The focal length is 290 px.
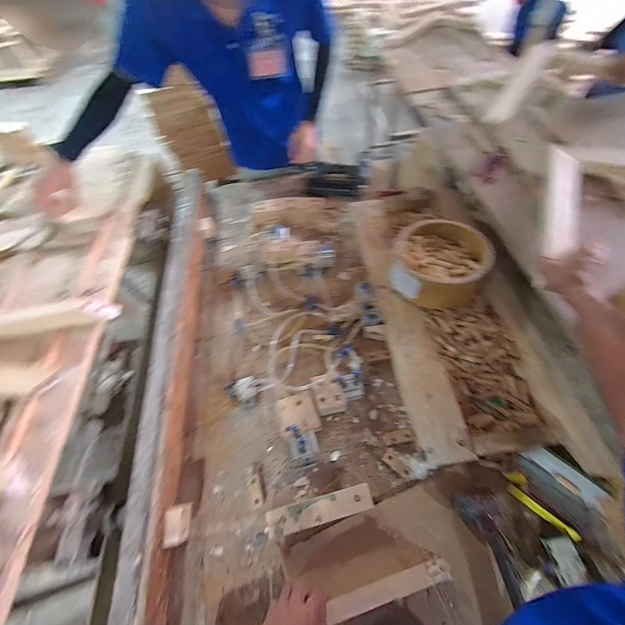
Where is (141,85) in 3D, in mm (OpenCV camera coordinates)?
(-501, -665, 839)

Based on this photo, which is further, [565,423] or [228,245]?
[228,245]

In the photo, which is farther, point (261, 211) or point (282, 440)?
point (261, 211)

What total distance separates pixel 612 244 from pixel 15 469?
114.0cm

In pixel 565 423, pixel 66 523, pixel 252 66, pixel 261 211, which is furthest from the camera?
pixel 261 211

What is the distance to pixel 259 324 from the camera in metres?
0.842

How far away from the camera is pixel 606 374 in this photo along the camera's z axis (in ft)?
1.405

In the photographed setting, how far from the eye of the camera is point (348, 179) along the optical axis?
1.102 m

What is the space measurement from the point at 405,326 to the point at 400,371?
11.7 centimetres

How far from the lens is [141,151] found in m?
2.020

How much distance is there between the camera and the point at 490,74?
129.9 centimetres

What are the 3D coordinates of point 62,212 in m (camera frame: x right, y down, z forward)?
(-0.725, -0.290, 0.831)

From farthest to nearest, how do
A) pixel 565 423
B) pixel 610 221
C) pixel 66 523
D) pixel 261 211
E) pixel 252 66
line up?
pixel 261 211 → pixel 252 66 → pixel 610 221 → pixel 565 423 → pixel 66 523

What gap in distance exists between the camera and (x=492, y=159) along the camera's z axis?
2.436ft

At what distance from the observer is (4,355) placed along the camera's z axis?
61.8cm

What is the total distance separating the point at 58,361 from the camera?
24.39 inches

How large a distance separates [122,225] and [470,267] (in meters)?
0.973

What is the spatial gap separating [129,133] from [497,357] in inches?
95.62

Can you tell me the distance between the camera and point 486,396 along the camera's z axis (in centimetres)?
66.7

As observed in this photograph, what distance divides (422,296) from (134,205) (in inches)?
37.18

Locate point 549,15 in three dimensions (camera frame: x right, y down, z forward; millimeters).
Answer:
(1219, -1526, 1473)

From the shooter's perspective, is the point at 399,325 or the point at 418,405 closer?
the point at 418,405

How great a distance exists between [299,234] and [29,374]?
0.801 m
